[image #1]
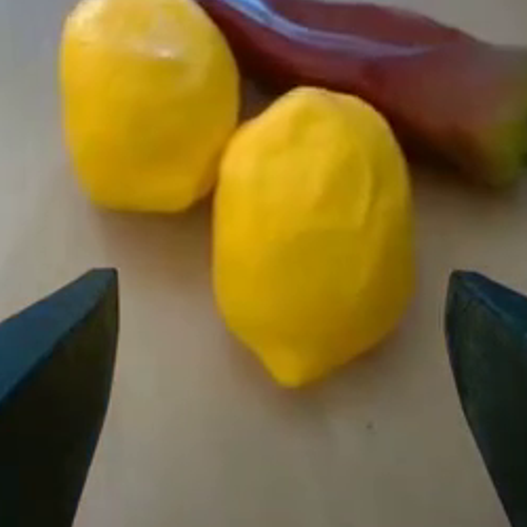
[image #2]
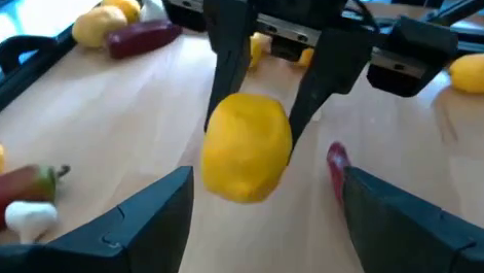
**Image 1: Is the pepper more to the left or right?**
right

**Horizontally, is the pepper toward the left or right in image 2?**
left

